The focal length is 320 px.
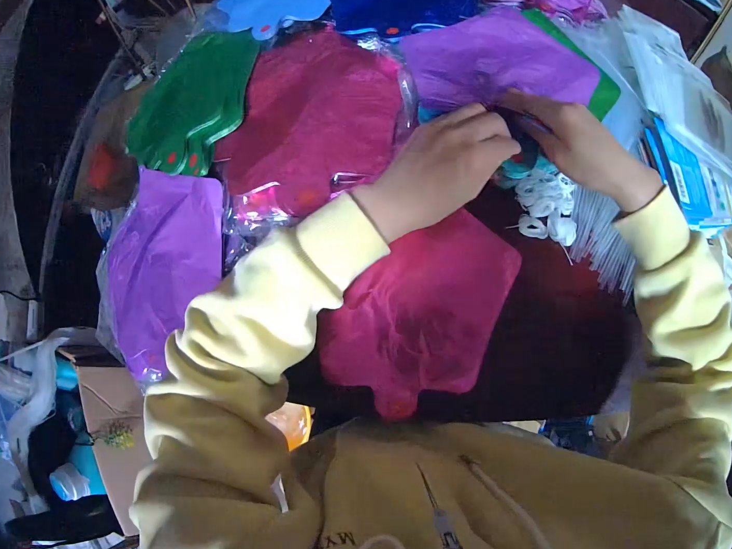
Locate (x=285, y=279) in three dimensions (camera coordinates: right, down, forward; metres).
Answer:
(-0.056, 0.004, 0.216)

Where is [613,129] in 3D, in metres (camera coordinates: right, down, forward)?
(0.281, -0.169, 0.256)

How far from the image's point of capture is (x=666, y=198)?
0.16m

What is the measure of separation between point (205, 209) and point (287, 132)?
12.6cm

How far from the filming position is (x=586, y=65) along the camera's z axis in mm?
251

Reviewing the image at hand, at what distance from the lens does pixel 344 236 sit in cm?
22.2

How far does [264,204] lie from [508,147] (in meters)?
0.23

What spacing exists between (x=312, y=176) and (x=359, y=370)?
20.2 centimetres

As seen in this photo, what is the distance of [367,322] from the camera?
32.9cm

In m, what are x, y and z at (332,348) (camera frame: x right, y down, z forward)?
(-0.037, 0.079, 0.334)

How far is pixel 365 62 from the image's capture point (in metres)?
0.33

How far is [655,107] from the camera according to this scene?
0.21 meters

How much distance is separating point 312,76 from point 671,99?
0.46 meters

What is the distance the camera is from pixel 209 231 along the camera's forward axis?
0.32 meters

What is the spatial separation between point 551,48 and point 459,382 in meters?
0.41

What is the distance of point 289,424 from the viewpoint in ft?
2.50

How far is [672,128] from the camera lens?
207mm
